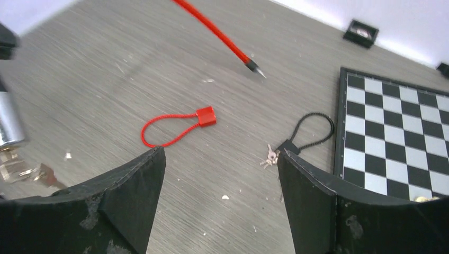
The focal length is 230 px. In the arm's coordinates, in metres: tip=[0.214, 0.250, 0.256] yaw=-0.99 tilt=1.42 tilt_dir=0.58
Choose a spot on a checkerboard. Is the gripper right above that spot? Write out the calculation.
Checkerboard: pixel (392, 151)
Spot straight below the gripper: (221, 217)
Gap right in the picture ≈ 0.300 m
Gap up in the picture ≈ 0.108 m
Picture right, in the arm's axes = (cos(yaw), sin(yaw)) = (cos(-0.99), sin(-0.99)) = (0.549, -0.836)
Picture up, in the arm's axes = (-sin(yaw), cos(yaw)) = (0.836, 0.549)
Move = gap right × picture right + gap up × picture up = 0.300 × (0.549, -0.836) + 0.108 × (0.836, 0.549) = (0.255, -0.192) m
Target = tip + move = (0.214, 0.250) + (0.255, -0.192) = (0.469, 0.058) m
Length of the move = √(0.255² + (-0.192)²) = 0.319 m
Lined up (within 0.02 m)? 0.319 ≥ 0.02, so no
